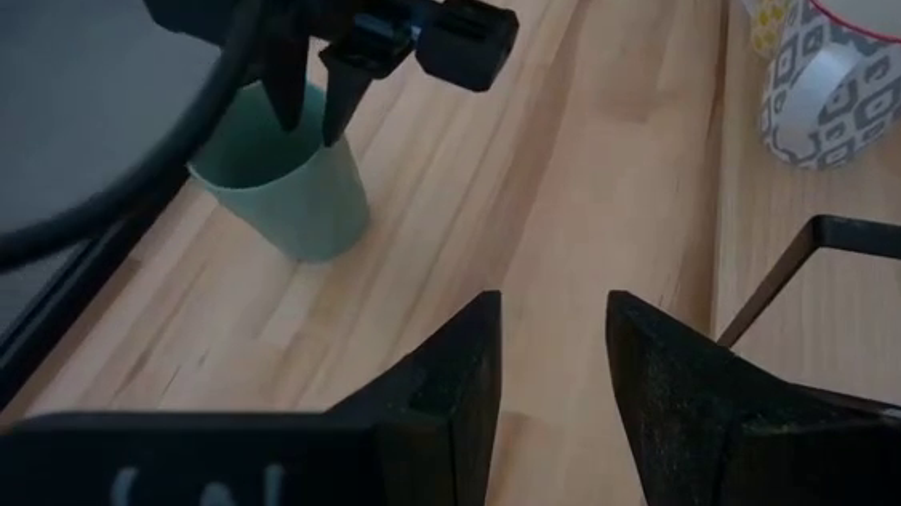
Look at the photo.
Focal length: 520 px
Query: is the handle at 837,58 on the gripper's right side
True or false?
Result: True
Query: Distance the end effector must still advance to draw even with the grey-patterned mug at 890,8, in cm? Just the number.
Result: 18.7
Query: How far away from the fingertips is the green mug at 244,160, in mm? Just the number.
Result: 297
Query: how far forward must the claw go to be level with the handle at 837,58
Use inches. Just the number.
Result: 6.2
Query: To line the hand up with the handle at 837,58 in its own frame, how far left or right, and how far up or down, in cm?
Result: right: 14.0, up: 4.8
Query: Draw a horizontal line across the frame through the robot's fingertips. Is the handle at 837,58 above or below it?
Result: Above
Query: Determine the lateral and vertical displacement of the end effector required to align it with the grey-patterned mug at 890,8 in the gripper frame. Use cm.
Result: right: 18.0, up: 7.2
